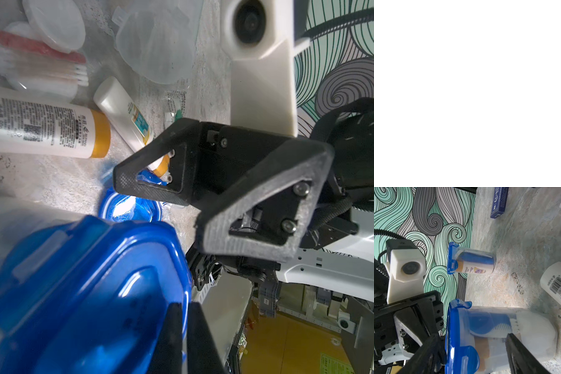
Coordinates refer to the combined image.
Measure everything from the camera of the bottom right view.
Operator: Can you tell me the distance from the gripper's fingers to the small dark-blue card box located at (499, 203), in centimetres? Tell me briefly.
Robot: Measured from the fingertips, the small dark-blue card box located at (499, 203) is 33.5 cm away.
